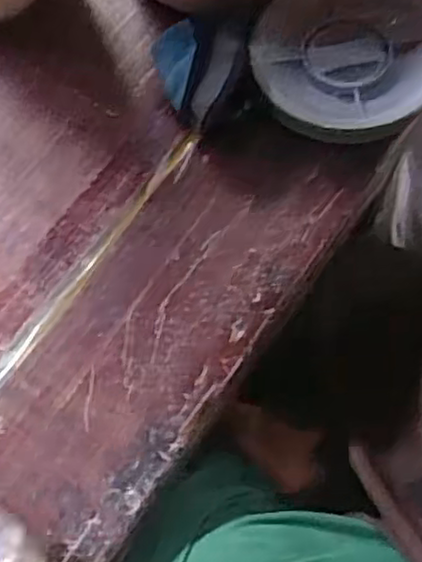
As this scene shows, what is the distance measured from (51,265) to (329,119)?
219 mm

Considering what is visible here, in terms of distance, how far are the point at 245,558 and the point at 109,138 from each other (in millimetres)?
304

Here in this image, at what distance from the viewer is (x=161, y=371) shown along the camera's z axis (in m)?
0.471

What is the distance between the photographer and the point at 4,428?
0.467 metres

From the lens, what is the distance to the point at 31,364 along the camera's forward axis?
1.570 ft

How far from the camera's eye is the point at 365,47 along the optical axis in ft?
1.695

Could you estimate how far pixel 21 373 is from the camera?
47.7cm

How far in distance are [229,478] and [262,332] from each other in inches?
16.60

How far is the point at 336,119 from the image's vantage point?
0.493 meters

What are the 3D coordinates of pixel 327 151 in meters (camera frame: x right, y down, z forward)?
(0.084, -0.093, 0.511)

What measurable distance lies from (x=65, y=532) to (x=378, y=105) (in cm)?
34.6

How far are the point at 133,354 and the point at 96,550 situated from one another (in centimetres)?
11.7

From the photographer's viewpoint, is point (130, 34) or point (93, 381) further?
point (130, 34)

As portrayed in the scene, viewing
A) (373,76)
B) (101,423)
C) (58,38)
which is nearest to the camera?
(101,423)

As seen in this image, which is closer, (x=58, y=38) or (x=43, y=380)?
(x=43, y=380)

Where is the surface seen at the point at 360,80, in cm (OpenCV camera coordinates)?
(10.8, -14.5, 51.0)

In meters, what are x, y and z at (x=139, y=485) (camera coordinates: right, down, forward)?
(-0.044, 0.123, 0.450)

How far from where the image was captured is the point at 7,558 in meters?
0.367

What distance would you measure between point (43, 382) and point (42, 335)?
0.104ft

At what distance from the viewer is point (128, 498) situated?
1.469ft

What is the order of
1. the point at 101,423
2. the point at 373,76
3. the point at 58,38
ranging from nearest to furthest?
the point at 101,423
the point at 373,76
the point at 58,38

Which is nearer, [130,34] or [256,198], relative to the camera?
[256,198]

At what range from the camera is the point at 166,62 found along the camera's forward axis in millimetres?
532
